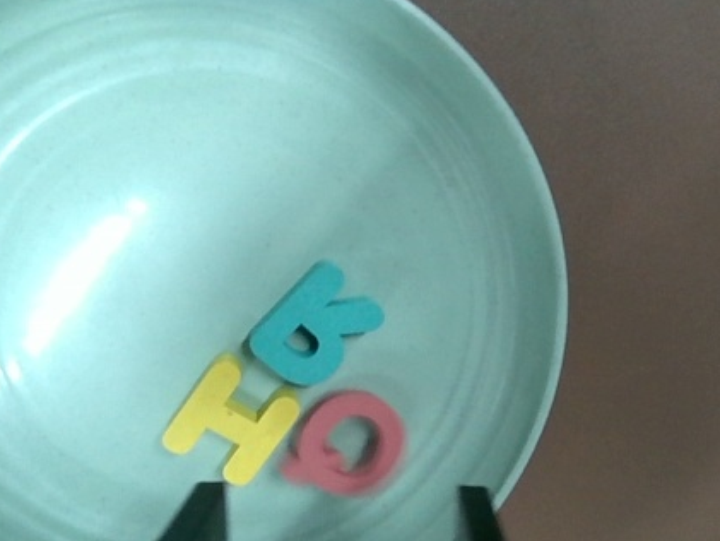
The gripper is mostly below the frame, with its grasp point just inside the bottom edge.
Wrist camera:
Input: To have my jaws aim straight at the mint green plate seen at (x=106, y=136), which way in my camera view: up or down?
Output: up
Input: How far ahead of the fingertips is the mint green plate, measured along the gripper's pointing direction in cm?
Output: 1.9
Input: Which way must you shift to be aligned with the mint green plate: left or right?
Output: left
